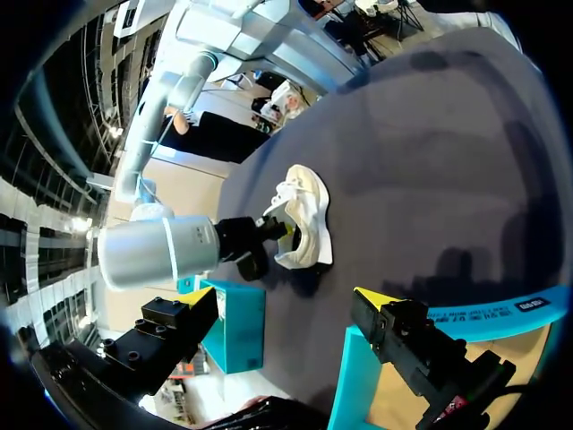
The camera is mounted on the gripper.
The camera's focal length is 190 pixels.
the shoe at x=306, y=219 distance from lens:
16 inches
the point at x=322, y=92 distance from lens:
33 inches
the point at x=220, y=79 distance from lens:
26 inches
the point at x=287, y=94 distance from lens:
81 inches
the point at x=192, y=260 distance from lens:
9 inches
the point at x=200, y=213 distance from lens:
88 inches
